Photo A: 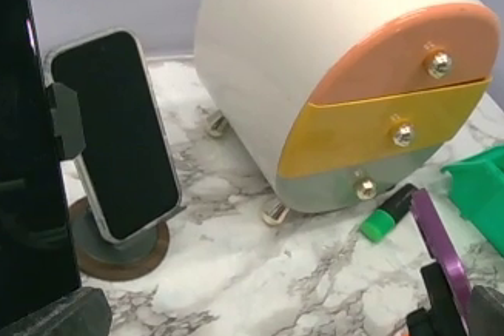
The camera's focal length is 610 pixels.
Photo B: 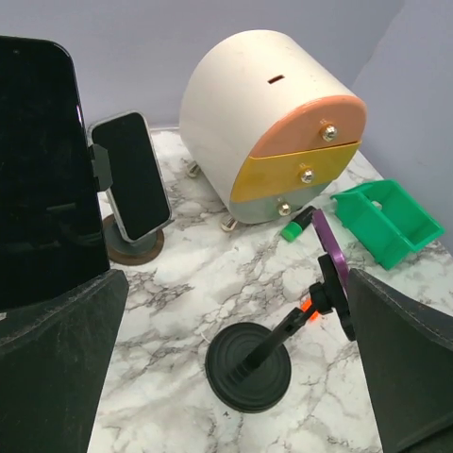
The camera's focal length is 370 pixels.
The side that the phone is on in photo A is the left.
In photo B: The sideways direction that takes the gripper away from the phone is right.
